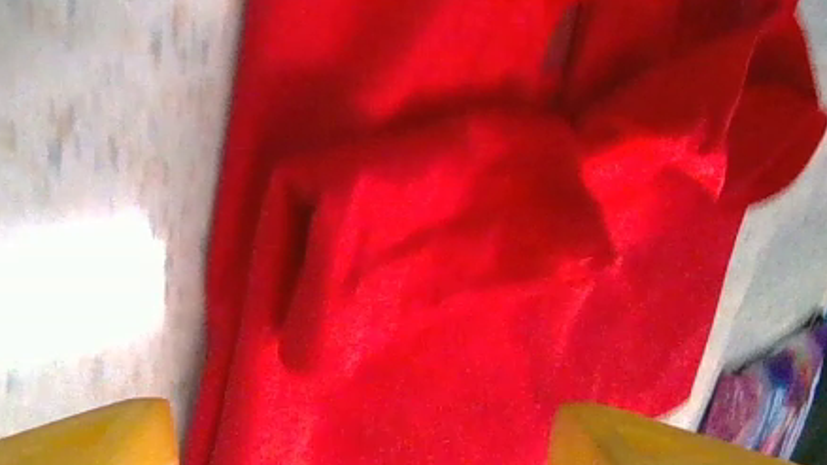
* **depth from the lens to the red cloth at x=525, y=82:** 19.7 cm.
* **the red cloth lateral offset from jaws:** 4.3 cm to the right.
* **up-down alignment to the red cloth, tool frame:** 0.4 cm up.
